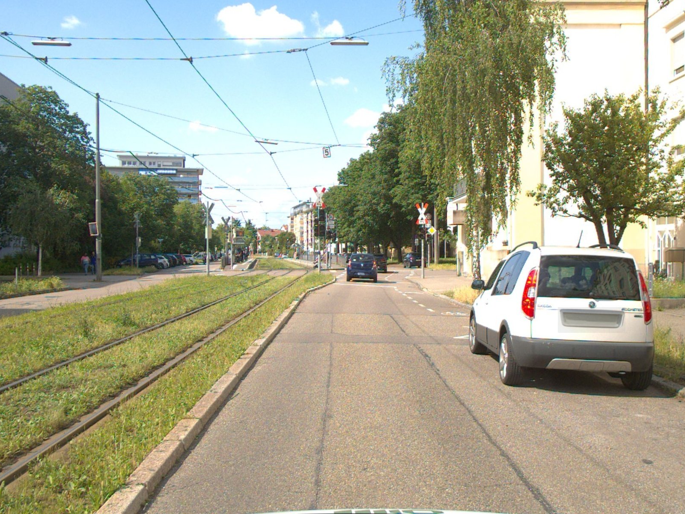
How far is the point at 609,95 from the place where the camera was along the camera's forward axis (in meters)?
25.2

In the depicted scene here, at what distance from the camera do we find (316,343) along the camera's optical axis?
38.6 ft

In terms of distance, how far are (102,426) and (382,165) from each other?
68.3m

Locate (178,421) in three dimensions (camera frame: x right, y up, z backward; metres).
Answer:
(-1.41, -1.35, -5.97)

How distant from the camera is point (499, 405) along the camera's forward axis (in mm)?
6967

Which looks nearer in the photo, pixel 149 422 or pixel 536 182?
pixel 149 422

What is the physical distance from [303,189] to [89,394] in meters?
35.1

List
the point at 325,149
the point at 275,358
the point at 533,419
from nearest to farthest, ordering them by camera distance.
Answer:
the point at 533,419 < the point at 275,358 < the point at 325,149

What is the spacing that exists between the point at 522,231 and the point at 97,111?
25.7 m

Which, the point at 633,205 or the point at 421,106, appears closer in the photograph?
the point at 421,106

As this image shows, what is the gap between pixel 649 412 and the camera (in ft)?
22.8

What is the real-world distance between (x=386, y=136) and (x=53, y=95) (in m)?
33.9

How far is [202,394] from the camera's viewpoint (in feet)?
23.5

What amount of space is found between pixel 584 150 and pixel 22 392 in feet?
72.1

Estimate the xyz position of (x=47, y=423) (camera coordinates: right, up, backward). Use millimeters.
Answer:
(-2584, -1390, -6096)

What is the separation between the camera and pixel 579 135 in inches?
969

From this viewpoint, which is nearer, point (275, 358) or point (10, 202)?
point (275, 358)

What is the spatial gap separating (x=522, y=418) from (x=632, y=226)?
88.2 ft

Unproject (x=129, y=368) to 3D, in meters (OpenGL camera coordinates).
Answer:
(-2.83, -1.41, -9.23)

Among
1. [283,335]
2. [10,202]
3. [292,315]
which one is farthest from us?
[10,202]

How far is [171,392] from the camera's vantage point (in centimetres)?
748

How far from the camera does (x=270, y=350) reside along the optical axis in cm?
1089

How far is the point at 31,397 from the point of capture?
290 inches
